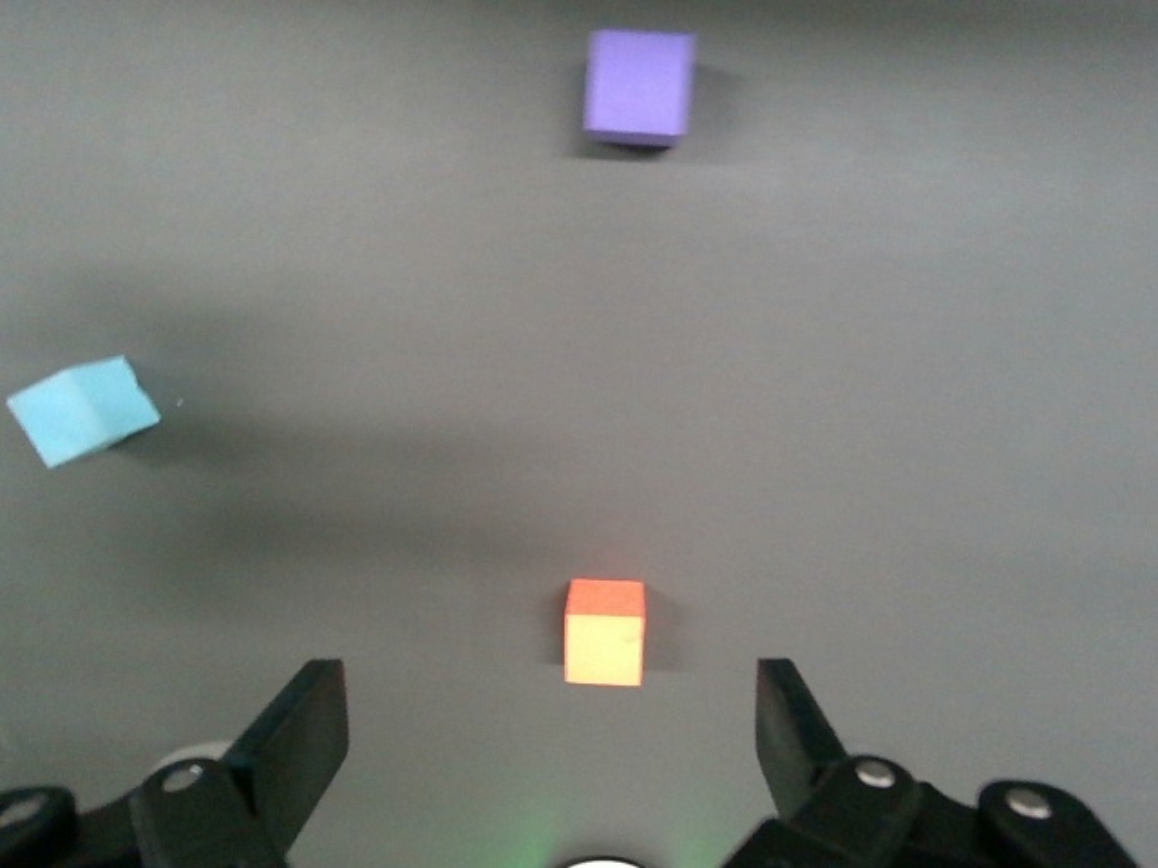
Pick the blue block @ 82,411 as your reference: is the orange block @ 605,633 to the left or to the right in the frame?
Right
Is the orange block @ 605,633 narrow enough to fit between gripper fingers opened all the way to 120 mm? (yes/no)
Yes
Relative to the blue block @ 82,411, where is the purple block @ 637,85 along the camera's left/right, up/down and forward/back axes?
421 mm right / 208 mm up / 82 mm back
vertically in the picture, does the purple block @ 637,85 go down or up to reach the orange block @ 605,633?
Down
